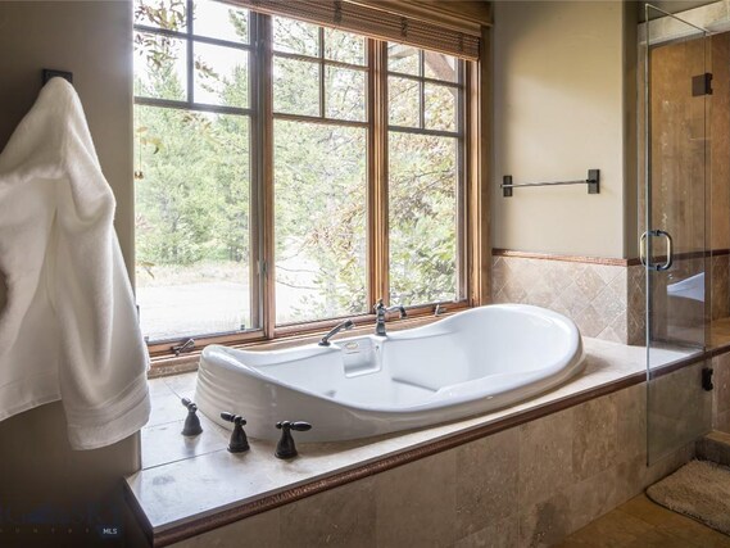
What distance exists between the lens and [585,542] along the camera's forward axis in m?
2.09

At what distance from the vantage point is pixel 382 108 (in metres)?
2.96

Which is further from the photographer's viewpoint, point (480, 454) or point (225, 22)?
point (225, 22)

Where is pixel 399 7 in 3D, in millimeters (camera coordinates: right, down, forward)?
(175, -1345, 2877)

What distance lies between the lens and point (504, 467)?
1889 mm

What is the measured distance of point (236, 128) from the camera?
2.53 metres

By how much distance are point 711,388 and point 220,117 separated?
2651 millimetres

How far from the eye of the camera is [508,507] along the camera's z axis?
6.27 feet

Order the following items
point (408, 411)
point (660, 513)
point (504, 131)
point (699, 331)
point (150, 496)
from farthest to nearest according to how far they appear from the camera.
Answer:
point (504, 131)
point (699, 331)
point (660, 513)
point (408, 411)
point (150, 496)

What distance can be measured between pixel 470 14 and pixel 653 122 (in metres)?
1.23

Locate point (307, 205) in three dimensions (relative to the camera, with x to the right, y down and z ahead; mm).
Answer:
(-277, -327, 2758)

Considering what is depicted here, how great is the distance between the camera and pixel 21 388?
4.26 feet

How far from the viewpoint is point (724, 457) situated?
2.61 m

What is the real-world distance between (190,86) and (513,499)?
2.03m

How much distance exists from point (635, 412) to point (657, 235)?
2.68 feet

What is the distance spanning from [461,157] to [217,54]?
1531 mm

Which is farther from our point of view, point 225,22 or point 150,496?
point 225,22

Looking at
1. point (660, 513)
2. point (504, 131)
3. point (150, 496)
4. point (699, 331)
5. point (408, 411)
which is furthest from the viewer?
point (504, 131)

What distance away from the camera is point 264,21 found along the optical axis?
255 centimetres

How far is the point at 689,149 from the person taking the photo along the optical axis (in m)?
2.72

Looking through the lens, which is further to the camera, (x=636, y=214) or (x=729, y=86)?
(x=729, y=86)

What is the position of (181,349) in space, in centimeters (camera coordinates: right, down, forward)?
(-77, 32, 242)

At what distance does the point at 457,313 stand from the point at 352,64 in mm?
1399
